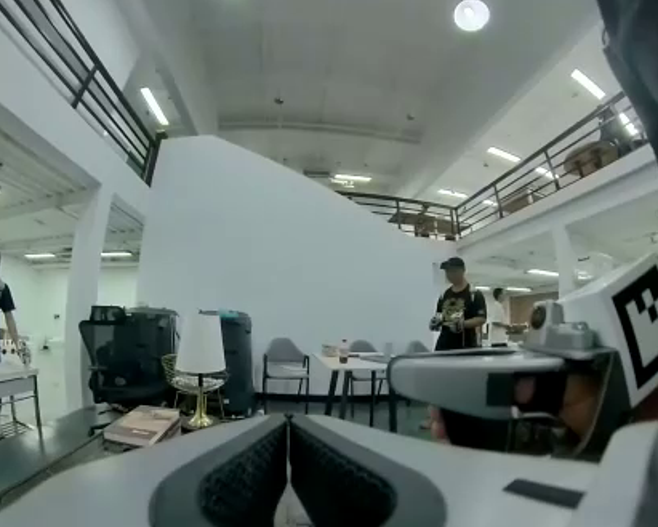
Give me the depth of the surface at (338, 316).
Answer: It's about 2.991m away.
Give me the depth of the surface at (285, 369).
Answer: It's about 2.442m away.
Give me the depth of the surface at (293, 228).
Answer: It's about 3.130m away.
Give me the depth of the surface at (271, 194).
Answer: It's about 3.173m away.
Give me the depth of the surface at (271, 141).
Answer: It's about 6.586m away.
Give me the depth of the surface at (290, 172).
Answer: It's about 3.321m away.
